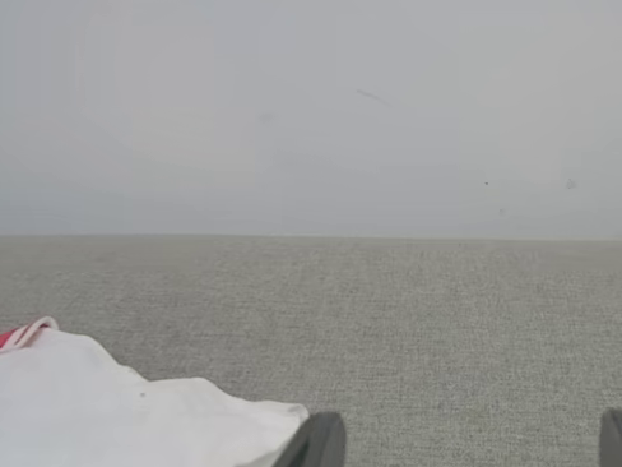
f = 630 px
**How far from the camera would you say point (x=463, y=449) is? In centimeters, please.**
20.1

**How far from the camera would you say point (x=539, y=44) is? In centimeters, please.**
40.7

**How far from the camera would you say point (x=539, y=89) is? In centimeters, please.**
42.2

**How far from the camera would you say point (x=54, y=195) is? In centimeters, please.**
52.0

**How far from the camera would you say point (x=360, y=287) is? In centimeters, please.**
29.3

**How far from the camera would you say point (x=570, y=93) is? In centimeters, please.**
41.9

